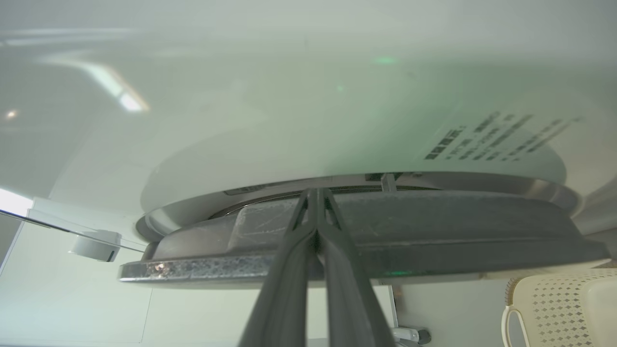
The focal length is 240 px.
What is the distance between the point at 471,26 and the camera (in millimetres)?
73

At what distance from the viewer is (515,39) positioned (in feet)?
0.244
